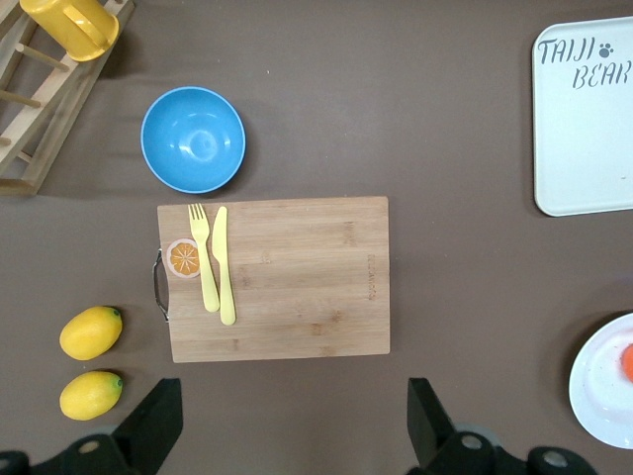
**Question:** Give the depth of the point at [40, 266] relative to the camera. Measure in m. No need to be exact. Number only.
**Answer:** 0.57

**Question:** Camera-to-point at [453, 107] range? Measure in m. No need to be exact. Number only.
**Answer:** 0.54

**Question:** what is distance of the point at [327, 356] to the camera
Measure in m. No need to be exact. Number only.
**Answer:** 0.59

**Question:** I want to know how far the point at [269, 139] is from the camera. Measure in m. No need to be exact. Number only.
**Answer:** 0.54

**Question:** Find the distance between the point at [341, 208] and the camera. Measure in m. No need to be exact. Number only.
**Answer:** 0.55

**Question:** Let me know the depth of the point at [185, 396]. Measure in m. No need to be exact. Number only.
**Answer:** 0.60

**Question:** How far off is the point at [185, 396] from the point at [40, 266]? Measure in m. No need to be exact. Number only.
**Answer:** 0.29

